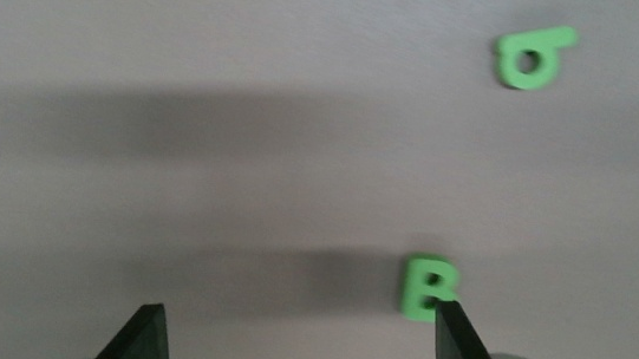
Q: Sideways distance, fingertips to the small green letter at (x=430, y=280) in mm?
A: right by 58 millimeters
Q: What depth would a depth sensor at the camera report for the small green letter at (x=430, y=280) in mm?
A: 215 millimeters
